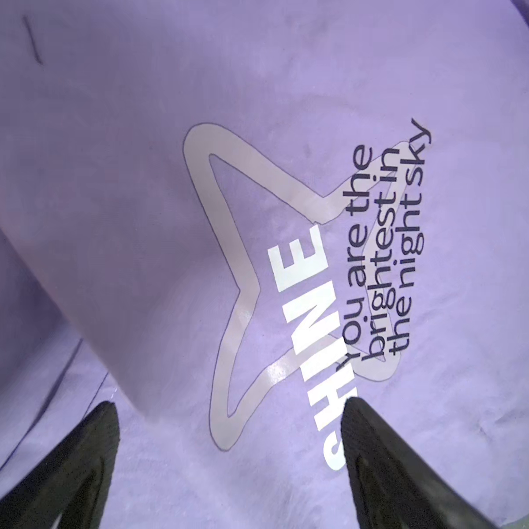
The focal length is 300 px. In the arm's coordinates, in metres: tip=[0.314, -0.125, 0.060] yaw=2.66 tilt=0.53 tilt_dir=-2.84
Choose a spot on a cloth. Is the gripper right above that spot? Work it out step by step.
Cloth: pixel (333, 191)
Spot straight below the gripper: (188, 358)
Error right in the picture: about 0.081 m
Error up in the picture: about 0.075 m
Picture right, in the arm's axes = (cos(yaw), sin(yaw)) = (cos(2.66), sin(2.66)) = (-0.886, 0.463)
Picture up, in the arm's axes = (-sin(yaw), cos(yaw)) = (-0.463, -0.886)
Move = error right * picture right + error up * picture up = 0.081 * (-0.886, 0.463) + 0.075 * (-0.463, -0.886) = (-0.106, -0.029) m
New position = tip + move = (0.314, -0.125) + (-0.106, -0.029) = (0.208, -0.154) m
Length of the move = sqrt((-0.106)^2 + (-0.029)^2) = 0.110 m
Lined up (within 0.02 m)? 0.110 >= 0.02, so no
